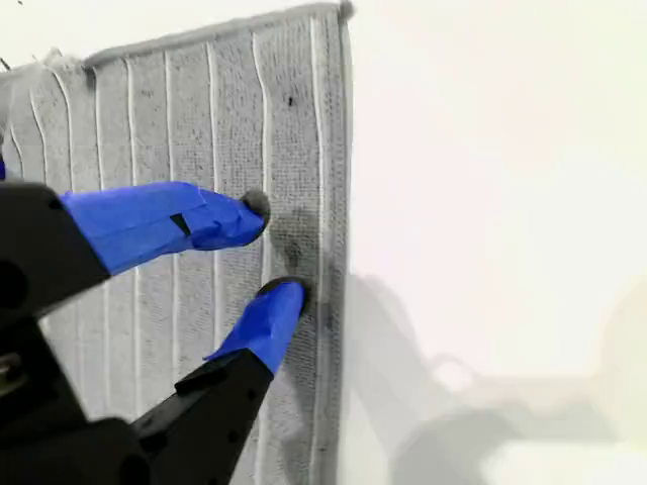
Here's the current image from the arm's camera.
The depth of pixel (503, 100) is 119 millimeters.
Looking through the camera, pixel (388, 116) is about 134 millimeters away.
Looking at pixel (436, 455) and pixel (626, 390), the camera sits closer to pixel (626, 390).
